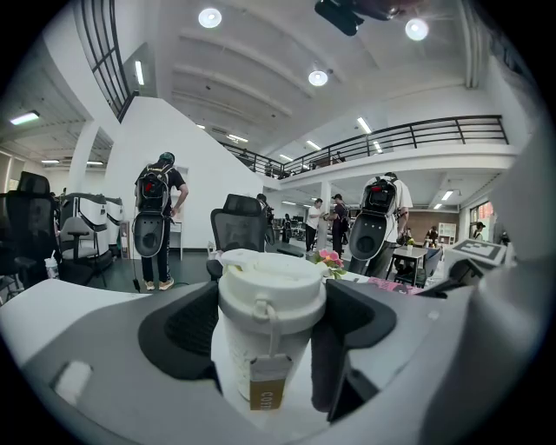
Input: Is it the cream lid seen at [269, 300] or the spot at pixel [204, 149] that's closer to the camera?
Output: cream lid seen at [269, 300]
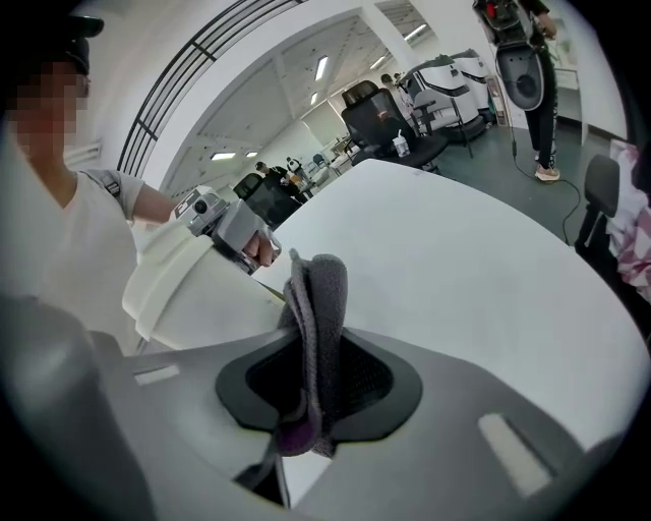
Input: Is it the spot at pixel [264, 212] or the cloth seen at [316, 306] that's closer to the camera?
Output: cloth seen at [316, 306]
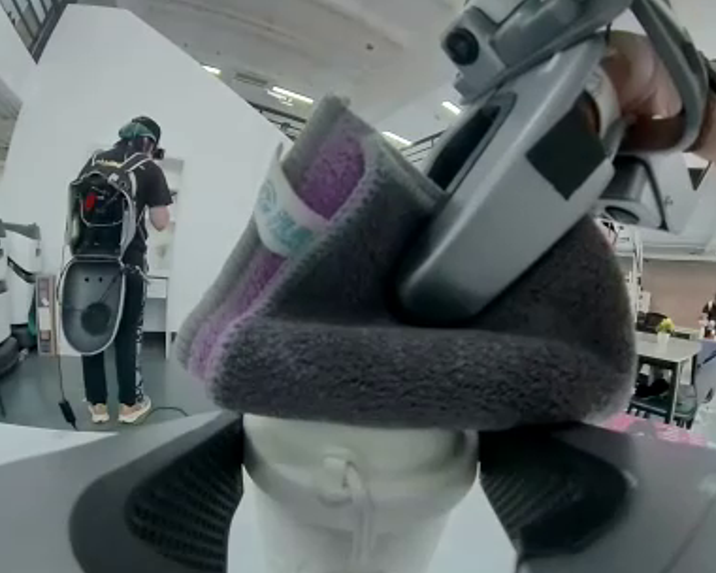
Input: Is it the spot at pixel [244, 161] or the spot at pixel [151, 161] that's closer to the camera?
Output: spot at pixel [151, 161]
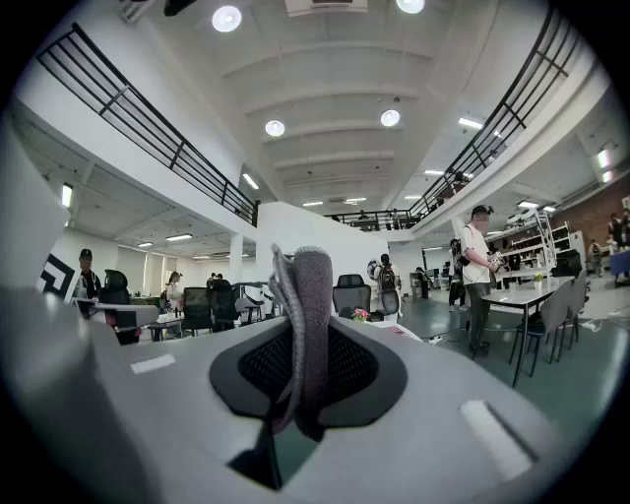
Input: Is it the spot at pixel [352, 235] or the spot at pixel [423, 178] that's closer to the camera?
Output: spot at pixel [352, 235]
